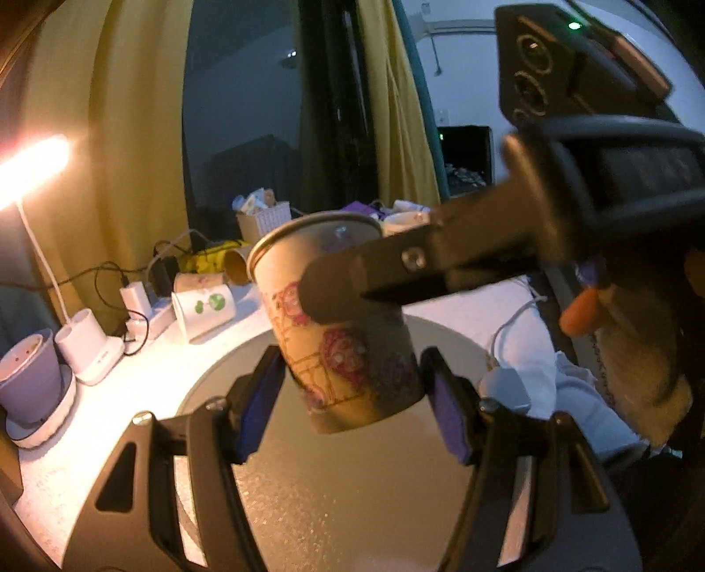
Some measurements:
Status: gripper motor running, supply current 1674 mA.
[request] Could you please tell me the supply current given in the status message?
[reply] The supply current is 1674 mA.
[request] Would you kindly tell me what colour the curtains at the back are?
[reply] The curtains are yellow.
[request] What's the distance to the grey round mat @ column 334, row 493 from the camera position?
[reply] 138 millimetres
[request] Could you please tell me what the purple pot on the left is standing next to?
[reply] The purple pot is standing next to the white base of the lit lamp.
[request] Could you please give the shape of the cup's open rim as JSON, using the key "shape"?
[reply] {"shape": "round"}
